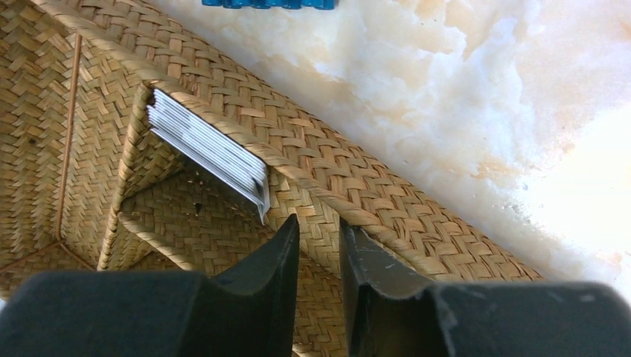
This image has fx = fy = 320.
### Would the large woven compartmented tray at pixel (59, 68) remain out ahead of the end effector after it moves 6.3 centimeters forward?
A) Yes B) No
A

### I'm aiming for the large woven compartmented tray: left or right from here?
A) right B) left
B

